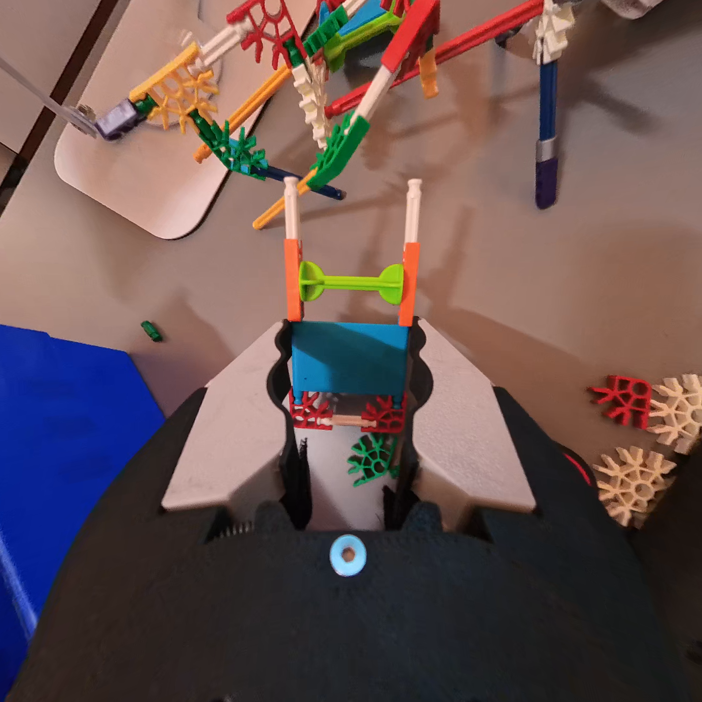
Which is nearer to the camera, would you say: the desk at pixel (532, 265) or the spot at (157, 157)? desk at pixel (532, 265)
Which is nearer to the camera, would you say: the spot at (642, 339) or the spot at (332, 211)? spot at (642, 339)
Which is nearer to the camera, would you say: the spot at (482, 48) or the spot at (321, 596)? spot at (321, 596)
